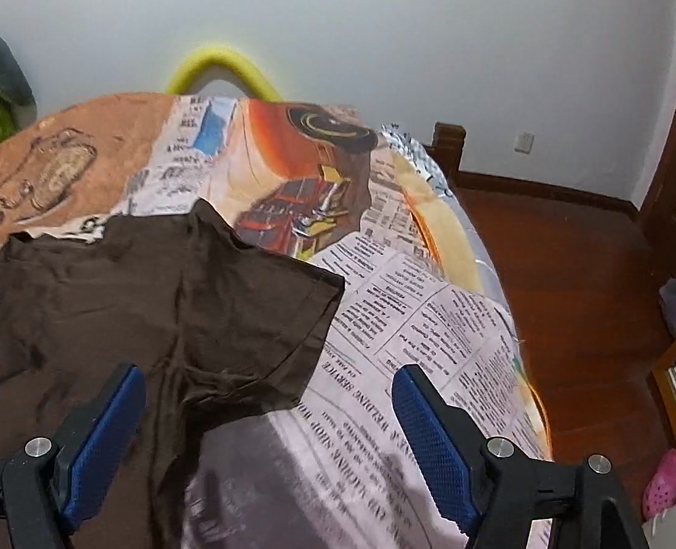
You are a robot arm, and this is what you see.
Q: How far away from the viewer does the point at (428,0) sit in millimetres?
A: 1088
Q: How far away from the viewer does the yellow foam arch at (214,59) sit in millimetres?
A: 1184
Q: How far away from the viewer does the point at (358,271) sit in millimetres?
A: 281
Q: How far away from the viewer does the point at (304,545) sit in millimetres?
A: 148
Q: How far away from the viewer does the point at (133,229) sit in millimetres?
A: 294
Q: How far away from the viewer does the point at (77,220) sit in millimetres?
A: 378
